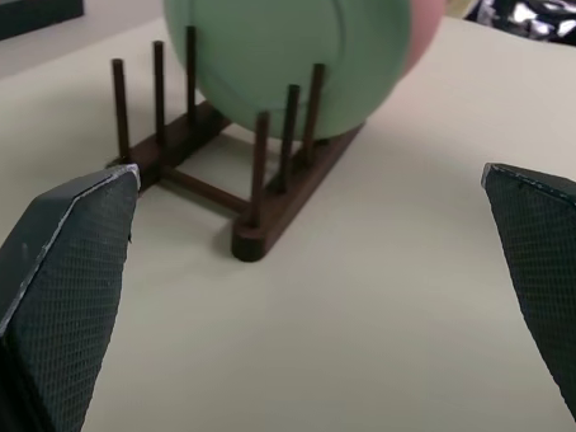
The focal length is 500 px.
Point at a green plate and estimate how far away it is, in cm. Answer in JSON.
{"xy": [336, 12], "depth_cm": 31.0}
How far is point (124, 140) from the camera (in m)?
0.330
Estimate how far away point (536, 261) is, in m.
0.084
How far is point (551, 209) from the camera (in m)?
0.080
